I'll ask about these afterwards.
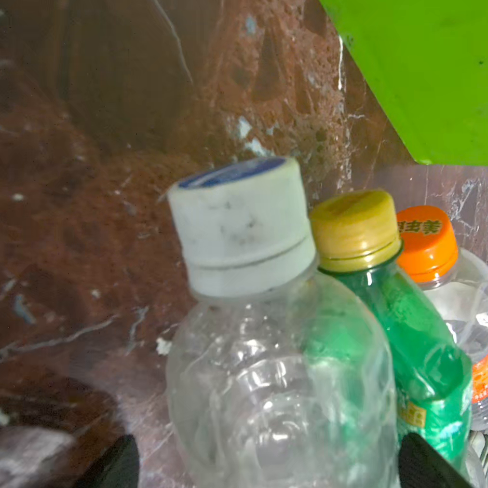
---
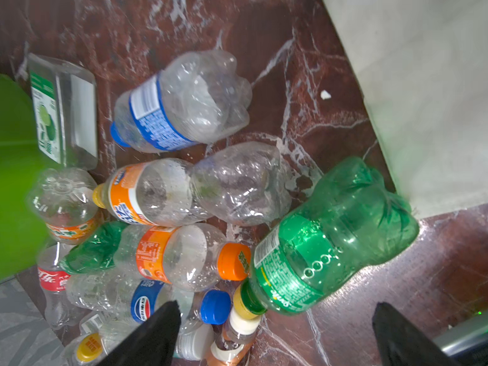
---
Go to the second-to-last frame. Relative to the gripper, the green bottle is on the right.
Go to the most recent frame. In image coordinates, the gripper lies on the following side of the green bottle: left.
